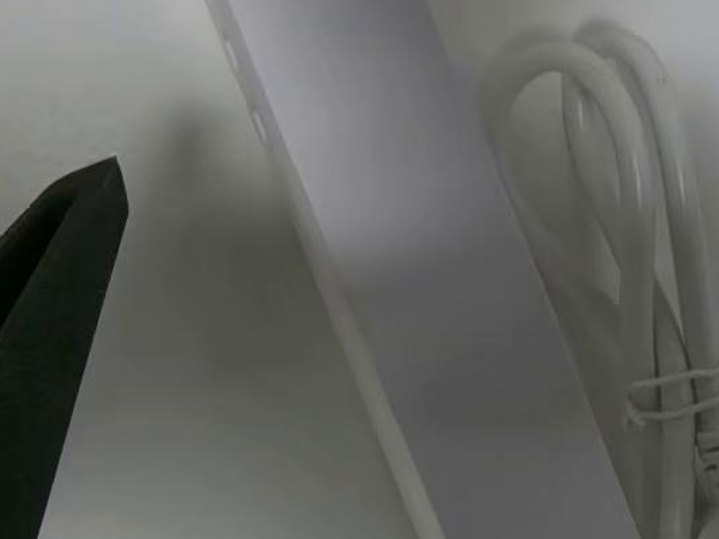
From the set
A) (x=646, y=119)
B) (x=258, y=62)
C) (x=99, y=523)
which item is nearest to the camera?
(x=258, y=62)

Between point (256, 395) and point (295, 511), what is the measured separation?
26mm

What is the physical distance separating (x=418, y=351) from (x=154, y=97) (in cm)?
8.1

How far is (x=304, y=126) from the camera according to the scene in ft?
0.466

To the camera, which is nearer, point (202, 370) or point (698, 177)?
point (202, 370)

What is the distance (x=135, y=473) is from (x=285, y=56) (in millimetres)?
92

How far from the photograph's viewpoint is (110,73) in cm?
18.0

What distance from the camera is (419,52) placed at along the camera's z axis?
145mm

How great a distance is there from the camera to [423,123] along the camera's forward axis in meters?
0.145

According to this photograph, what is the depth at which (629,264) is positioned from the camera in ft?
0.641

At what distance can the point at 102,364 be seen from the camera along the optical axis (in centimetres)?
17.9

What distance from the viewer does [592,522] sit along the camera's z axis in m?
0.152

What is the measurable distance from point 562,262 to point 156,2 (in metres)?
0.107

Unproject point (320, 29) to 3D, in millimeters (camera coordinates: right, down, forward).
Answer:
(-6, -39, 142)

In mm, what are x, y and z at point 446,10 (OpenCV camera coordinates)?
(20, -60, 199)

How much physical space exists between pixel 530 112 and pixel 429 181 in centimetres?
6.9

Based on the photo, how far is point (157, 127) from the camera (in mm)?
183

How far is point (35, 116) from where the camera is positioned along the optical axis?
177 millimetres

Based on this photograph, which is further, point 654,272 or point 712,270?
point 712,270

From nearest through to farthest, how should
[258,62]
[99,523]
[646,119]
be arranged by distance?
[258,62] → [99,523] → [646,119]

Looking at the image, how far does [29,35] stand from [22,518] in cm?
11.7

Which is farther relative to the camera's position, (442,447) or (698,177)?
(698,177)

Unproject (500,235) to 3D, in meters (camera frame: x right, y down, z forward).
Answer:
(0.024, -0.006, 0.148)
